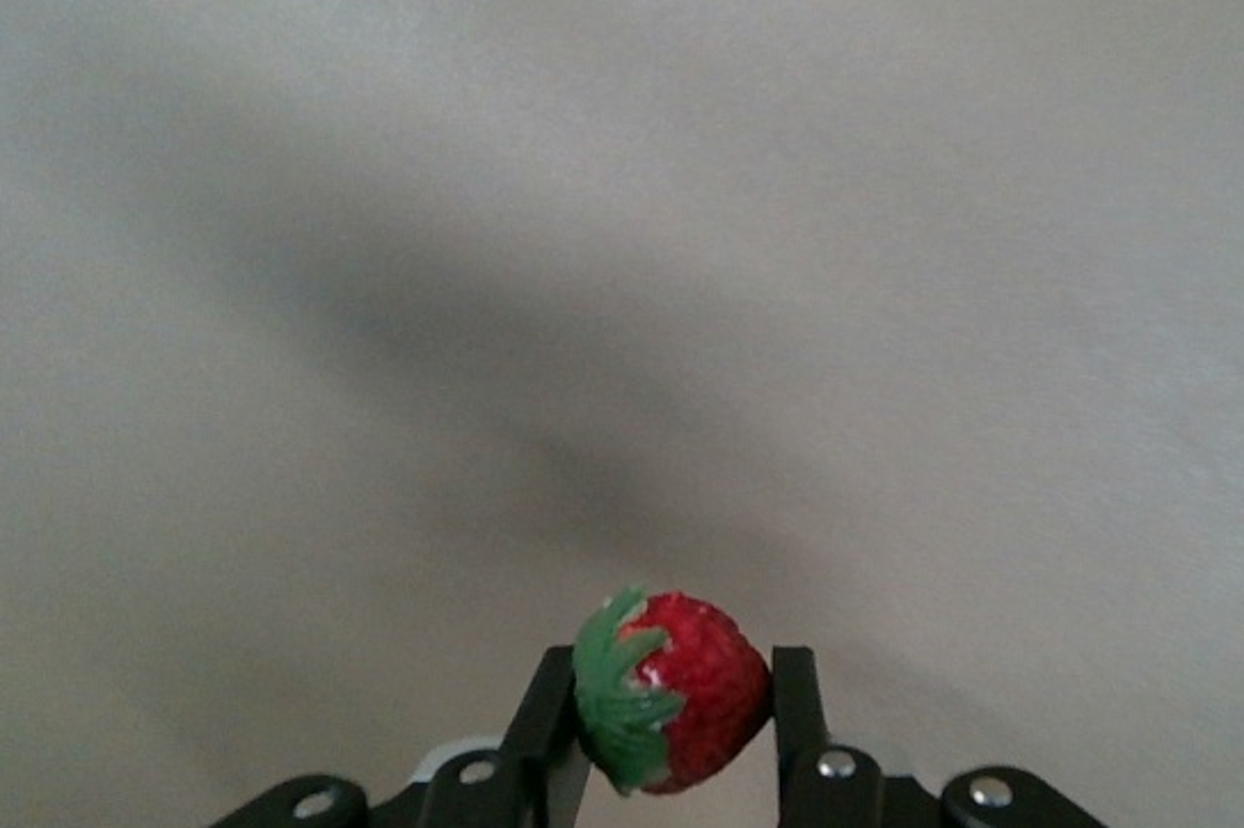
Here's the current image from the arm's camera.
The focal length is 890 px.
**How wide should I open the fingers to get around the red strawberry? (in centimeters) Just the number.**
3.0

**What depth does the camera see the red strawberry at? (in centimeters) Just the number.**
13.7

